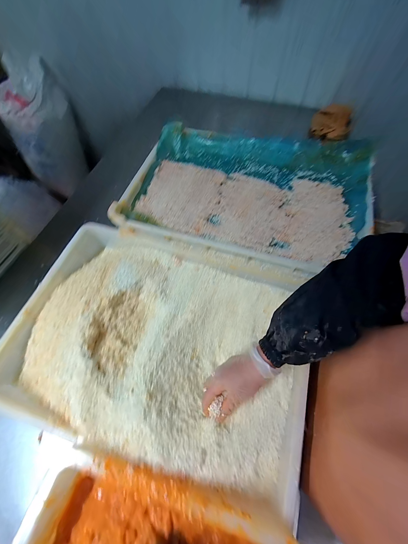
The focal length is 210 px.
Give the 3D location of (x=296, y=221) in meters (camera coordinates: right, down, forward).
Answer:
(0.245, -0.134, 0.560)

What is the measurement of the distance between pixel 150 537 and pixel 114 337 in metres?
0.336

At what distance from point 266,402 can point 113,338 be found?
0.332 meters

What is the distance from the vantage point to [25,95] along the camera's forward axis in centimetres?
174.4

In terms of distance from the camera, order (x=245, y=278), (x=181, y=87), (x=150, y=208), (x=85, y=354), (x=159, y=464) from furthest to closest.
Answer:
1. (x=181, y=87)
2. (x=150, y=208)
3. (x=245, y=278)
4. (x=85, y=354)
5. (x=159, y=464)

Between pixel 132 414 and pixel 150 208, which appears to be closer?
pixel 132 414

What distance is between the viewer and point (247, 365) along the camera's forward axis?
0.370 meters

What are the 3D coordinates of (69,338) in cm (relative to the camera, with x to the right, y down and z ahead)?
(-27.3, 13.5, 42.8)

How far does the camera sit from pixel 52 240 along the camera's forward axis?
94.3 cm

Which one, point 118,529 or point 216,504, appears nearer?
point 216,504

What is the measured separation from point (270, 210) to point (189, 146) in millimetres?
390

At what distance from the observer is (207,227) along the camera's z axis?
0.540 m

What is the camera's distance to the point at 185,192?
23.14 inches

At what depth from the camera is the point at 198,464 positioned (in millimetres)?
344

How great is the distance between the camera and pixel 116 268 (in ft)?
1.672

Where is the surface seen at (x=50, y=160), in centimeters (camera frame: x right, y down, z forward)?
(-152.0, -110.4, 208.8)

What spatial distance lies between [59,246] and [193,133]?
754 mm

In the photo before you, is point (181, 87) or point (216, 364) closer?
point (216, 364)

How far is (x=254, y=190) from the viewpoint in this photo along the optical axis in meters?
0.615

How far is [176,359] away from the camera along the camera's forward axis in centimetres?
45.9

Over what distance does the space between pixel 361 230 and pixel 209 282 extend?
392mm

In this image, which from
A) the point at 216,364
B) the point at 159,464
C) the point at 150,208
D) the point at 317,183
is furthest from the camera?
the point at 317,183

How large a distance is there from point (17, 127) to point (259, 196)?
229.6 cm
